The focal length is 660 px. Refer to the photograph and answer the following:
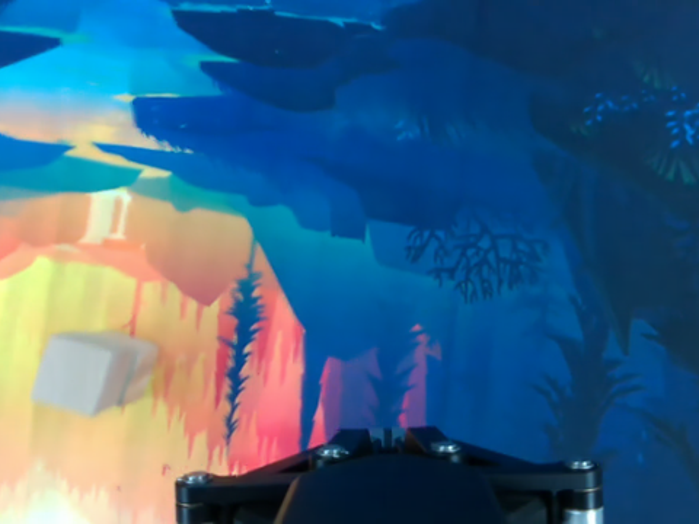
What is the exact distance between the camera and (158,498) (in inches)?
14.31

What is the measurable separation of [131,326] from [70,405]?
0.07 meters

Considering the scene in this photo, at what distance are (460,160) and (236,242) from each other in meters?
0.13

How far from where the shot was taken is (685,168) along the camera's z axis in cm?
36.1

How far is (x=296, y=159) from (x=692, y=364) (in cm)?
24.9

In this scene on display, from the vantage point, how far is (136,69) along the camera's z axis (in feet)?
1.23

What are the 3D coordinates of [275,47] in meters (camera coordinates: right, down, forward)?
(-0.041, -0.120, 0.374)

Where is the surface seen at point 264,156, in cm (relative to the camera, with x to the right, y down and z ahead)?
(-4.7, -5.9, 37.1)

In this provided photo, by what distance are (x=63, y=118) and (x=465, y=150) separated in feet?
0.73

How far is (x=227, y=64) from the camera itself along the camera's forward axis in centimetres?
37.4

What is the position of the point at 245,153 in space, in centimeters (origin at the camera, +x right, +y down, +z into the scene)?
(-5.8, -6.0, 37.1)

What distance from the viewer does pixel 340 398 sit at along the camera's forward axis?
14.27 inches

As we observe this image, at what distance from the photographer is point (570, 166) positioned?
0.36 metres

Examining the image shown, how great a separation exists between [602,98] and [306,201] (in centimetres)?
17.7

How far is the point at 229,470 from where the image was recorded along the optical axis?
1.191ft

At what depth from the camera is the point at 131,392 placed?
347 mm

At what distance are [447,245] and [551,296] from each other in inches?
2.54

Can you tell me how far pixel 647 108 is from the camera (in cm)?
36.4
